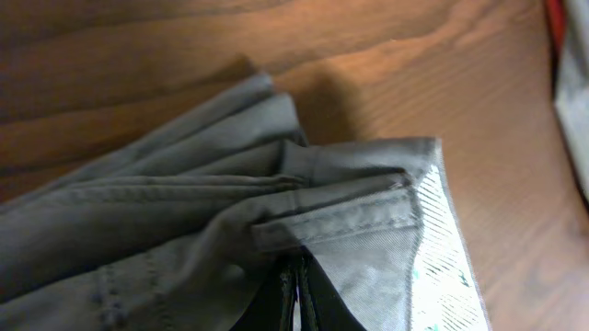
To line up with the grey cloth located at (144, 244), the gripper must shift left.
